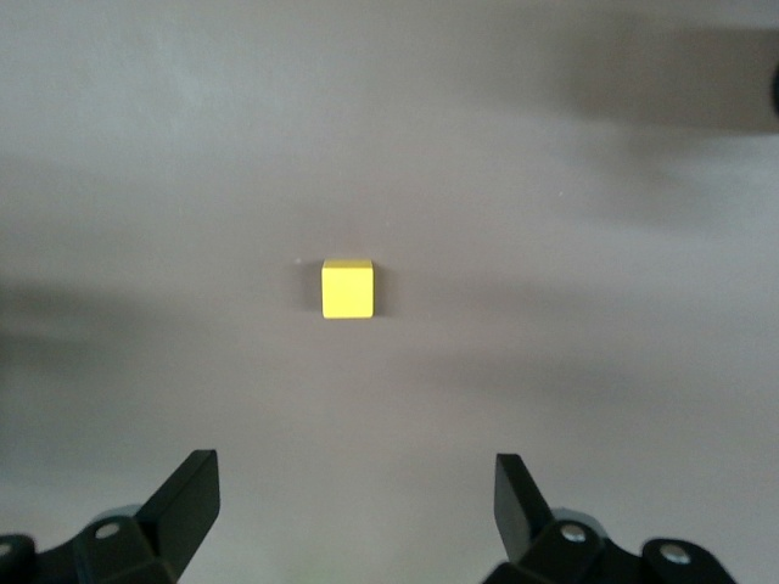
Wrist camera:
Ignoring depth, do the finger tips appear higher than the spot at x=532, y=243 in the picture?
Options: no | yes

no

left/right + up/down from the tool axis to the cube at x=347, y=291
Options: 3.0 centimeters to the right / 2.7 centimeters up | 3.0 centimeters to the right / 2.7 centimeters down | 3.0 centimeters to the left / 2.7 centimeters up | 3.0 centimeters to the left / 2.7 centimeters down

3.0 centimeters to the left / 2.7 centimeters up

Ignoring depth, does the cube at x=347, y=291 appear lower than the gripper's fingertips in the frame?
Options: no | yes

no

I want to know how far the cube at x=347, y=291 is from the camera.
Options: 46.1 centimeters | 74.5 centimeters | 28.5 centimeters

46.1 centimeters

